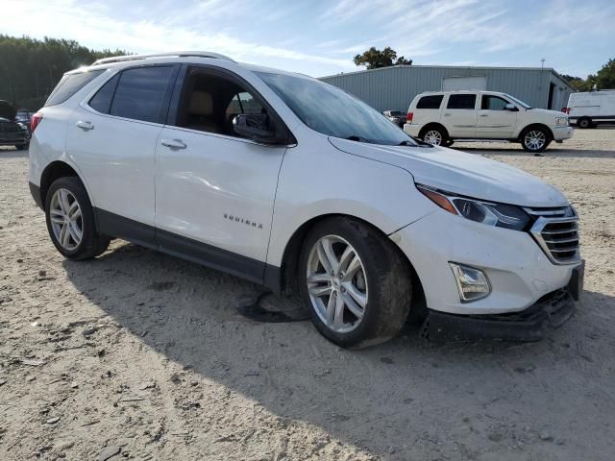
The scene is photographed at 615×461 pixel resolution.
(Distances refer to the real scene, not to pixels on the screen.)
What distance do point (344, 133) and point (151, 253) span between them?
101 inches

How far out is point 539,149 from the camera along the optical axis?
16125mm

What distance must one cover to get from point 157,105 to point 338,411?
275 centimetres

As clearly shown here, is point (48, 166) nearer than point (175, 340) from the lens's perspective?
No

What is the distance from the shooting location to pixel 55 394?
2533 mm

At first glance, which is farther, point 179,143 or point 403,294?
point 179,143

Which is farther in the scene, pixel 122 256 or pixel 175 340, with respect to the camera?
pixel 122 256

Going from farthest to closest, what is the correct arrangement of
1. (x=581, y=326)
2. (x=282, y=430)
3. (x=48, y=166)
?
(x=48, y=166) → (x=581, y=326) → (x=282, y=430)

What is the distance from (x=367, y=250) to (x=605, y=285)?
2615 millimetres

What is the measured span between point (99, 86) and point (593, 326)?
4444mm

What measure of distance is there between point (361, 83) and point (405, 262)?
127ft

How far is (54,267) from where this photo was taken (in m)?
4.50

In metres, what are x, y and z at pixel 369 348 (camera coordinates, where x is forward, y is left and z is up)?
(3.04, -0.39, -0.74)

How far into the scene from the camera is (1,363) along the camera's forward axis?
9.24ft

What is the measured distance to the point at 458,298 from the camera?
8.54 ft

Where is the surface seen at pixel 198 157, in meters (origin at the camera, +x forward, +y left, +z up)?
(3.47, 0.78, 0.52)

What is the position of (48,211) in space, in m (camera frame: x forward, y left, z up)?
(4.68, 2.49, 0.18)

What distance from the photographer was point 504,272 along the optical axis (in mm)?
2561

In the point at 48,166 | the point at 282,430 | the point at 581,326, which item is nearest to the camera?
the point at 282,430

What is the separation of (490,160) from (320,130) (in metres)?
1.32

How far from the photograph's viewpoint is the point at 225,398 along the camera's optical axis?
255 cm

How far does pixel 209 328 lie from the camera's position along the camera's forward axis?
3332 mm

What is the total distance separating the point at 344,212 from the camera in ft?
9.27
